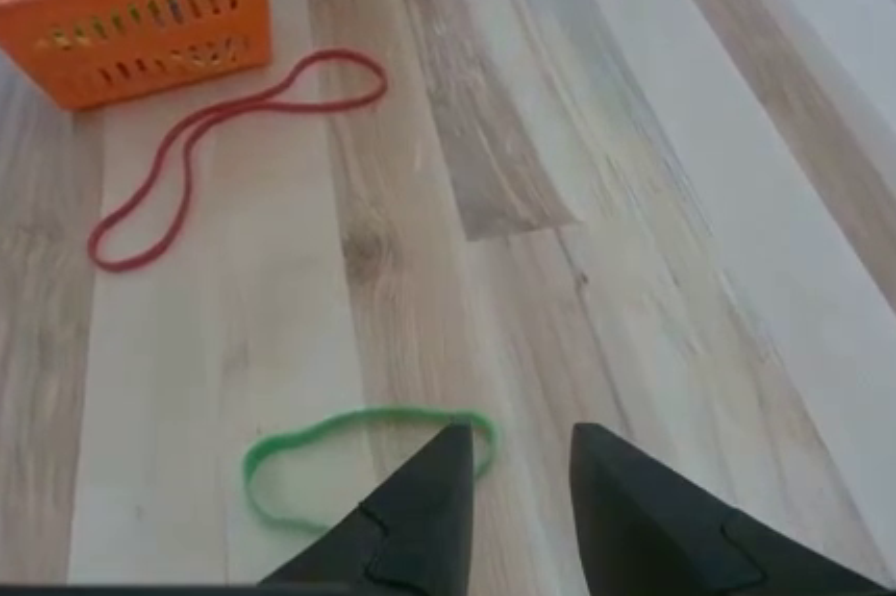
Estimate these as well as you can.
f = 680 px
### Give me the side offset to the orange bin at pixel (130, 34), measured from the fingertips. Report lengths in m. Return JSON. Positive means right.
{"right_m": -0.139}

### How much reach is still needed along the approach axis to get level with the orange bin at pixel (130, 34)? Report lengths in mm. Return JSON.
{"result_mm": 189}

